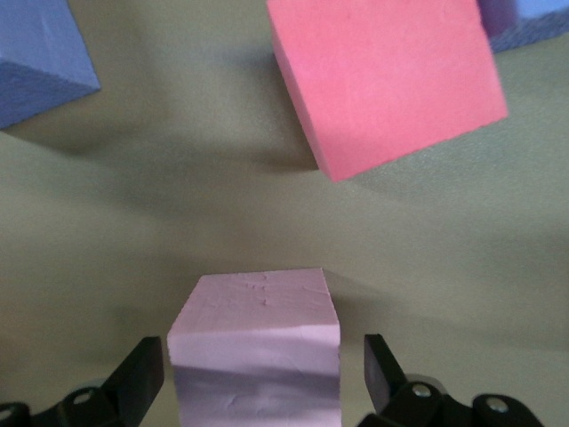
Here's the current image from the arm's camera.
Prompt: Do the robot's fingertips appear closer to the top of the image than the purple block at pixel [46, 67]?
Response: No.

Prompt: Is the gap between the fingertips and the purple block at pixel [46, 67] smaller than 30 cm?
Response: Yes.

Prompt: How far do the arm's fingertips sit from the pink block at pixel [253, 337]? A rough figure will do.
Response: Roughly 0.05 m.

